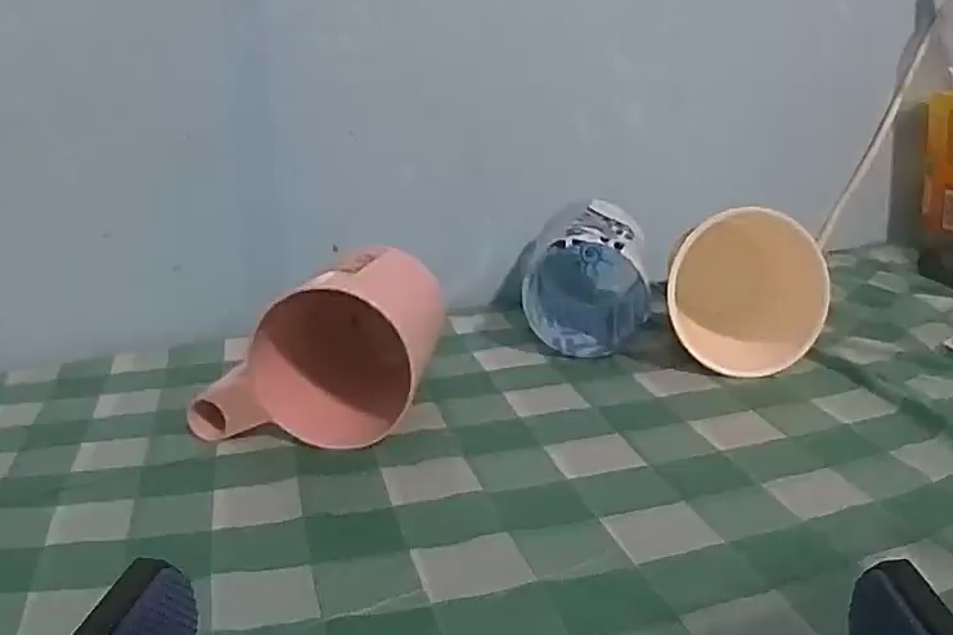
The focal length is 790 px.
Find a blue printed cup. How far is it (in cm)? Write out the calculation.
Position in the image: (585, 280)
Edges: (519, 292), (643, 271)
Apparent span = √((643 - 519)² + (292 - 271)²) = 126 px
True span ≈ 6.8 cm
Depth = focal length × true span / apparent span = 790 × 6.8 / 126 = 42.6 cm
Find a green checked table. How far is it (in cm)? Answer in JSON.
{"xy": [473, 599], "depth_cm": 24.2}
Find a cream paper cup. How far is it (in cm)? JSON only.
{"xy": [750, 293], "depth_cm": 42.9}
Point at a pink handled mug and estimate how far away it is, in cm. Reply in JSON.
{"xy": [338, 351], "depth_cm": 38.5}
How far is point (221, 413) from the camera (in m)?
0.339
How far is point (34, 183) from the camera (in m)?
0.400
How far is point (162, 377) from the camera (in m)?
0.411
